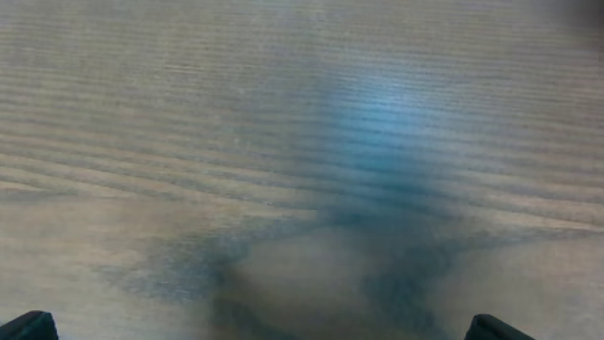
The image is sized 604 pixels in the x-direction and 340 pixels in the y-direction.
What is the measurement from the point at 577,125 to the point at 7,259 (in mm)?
286

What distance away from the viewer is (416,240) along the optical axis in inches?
8.08

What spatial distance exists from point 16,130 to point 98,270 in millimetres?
95

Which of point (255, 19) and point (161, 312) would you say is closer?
point (161, 312)

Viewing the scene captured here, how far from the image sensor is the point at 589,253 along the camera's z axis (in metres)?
0.21

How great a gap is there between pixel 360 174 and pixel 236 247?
70 millimetres

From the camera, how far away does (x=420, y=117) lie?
23.4cm

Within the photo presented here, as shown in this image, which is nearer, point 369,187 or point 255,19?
point 369,187

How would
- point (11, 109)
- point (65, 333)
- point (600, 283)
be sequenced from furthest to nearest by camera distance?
point (11, 109)
point (600, 283)
point (65, 333)

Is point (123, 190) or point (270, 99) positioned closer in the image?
point (123, 190)

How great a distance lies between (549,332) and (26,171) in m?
0.25

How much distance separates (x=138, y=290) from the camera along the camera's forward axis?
18.9 cm

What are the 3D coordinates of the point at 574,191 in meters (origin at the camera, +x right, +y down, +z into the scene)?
(0.127, 0.010, 0.219)

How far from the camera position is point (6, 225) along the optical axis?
199 millimetres

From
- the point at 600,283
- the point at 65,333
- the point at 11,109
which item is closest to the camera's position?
the point at 65,333

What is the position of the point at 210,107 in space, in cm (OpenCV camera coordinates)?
(-4.9, -3.3, 23.2)

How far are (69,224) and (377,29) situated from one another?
0.644 ft

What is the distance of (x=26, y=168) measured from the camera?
21.2cm

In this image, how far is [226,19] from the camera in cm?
25.9

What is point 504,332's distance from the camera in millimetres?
86

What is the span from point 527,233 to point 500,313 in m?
0.04

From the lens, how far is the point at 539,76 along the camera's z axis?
248 mm

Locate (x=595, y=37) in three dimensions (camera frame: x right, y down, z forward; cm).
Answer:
(16.0, -7.3, 26.1)
